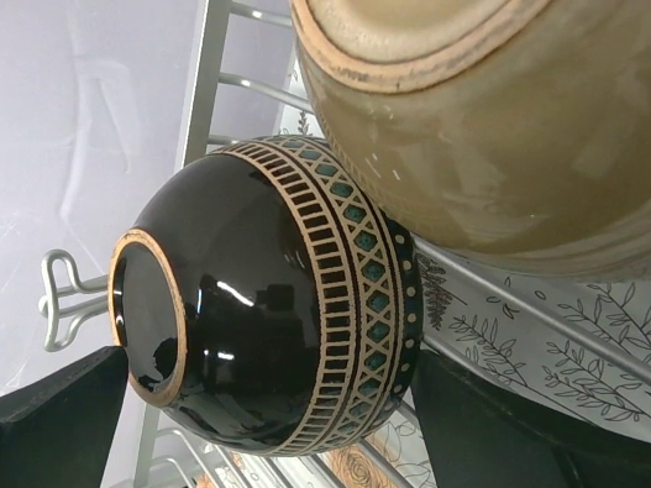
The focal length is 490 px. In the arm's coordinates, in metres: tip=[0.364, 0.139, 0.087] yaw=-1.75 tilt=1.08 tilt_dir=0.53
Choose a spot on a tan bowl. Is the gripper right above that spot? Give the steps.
Tan bowl: at (508, 126)
Going straight down, the gripper lands at: (267, 359)
Gap right in the image ~ 0.083 m
Gap up in the image ~ 0.054 m
Image right, in the arm's axes = (cos(yaw), sin(yaw)) = (cos(-1.75), sin(-1.75)) = (-0.178, -0.984)
Image up, in the arm's axes = (-sin(yaw), cos(yaw)) = (0.984, -0.178)
Move = gap right * image right + gap up * image up = 0.083 * (-0.178, -0.984) + 0.054 * (0.984, -0.178) = (0.038, -0.091) m
Target = tip + move = (0.364, 0.139) + (0.038, -0.091) = (0.402, 0.048) m
Distance to move = sqrt(0.038**2 + (-0.091)**2) = 0.099 m
Lined up (within 0.02 m)? 0.099 >= 0.02, so no
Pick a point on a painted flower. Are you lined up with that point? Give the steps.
Painted flower: at (357, 472)
Going straight down, the gripper lands at: (267, 359)
Gap right in the image ~ -0.027 m (measured parallel to the ground, though from here the point appears right of the landing spot)
Gap up in the image ~ -0.074 m
Image right, in the arm's axes = (cos(yaw), sin(yaw)) = (cos(-1.75), sin(-1.75)) = (-0.178, -0.984)
Image up, in the arm's axes = (-sin(yaw), cos(yaw)) = (0.984, -0.178)
Move = gap right * image right + gap up * image up = -0.027 * (-0.178, -0.984) + (-0.074) * (0.984, -0.178) = (-0.068, 0.040) m
Target = tip + move = (0.364, 0.139) + (-0.068, 0.040) = (0.296, 0.179) m
Distance to move = sqrt((-0.068)**2 + 0.040**2) = 0.079 m
Lined up (within 0.02 m)? 0.079 >= 0.02, so no
